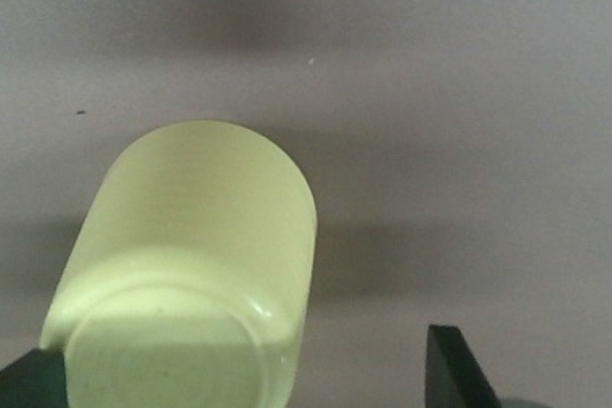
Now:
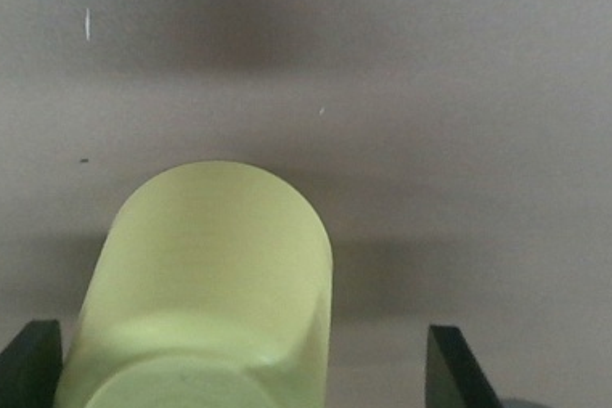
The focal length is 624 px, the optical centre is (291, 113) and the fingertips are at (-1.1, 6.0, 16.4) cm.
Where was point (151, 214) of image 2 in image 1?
[140, 164]
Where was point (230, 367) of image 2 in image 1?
[209, 300]
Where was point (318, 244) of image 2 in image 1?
[304, 203]
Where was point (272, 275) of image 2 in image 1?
[254, 225]
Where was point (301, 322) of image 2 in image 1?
[280, 266]
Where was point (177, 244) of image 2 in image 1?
[164, 190]
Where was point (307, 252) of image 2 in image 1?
[293, 208]
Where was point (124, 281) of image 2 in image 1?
[111, 222]
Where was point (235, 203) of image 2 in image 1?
[224, 157]
